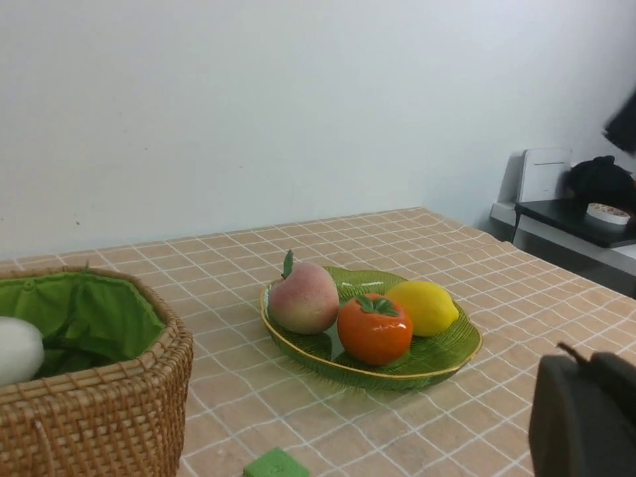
Q: Distance of the surface at (2, 27) from the lens? Roughly is fine.
A: About 674 mm
Q: Which sits further from the lens, the surface at (150, 185) or the surface at (295, 377)?
A: The surface at (150, 185)
Q: Is it the surface at (300, 348) or the surface at (588, 171) that's closer to the camera?
A: The surface at (300, 348)
Q: How far away from the viewer does the surface at (181, 255) sit? Roughly is fine.
A: About 846 mm
Q: Please give distance of the surface at (181, 255) from the surface at (588, 171). Roughly is fine.
A: About 979 mm
Q: Compute the norm of the vector from the surface at (2, 27) to the surface at (150, 185). Roughly is fine.
A: About 262 mm
Q: What's the straight distance from the surface at (300, 348) over to the surface at (553, 43)? Roughly is fine.
A: About 1030 mm
